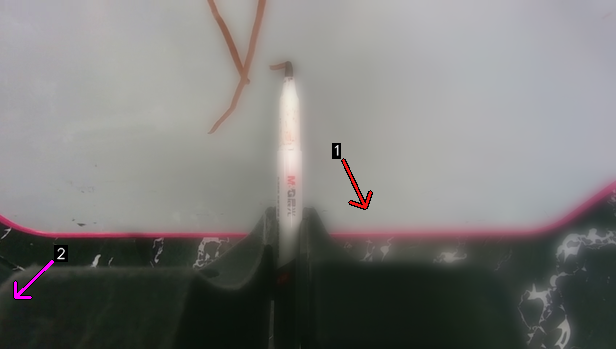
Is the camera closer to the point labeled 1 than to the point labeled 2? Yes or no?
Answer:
no
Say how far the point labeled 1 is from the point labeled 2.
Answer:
19.9 cm
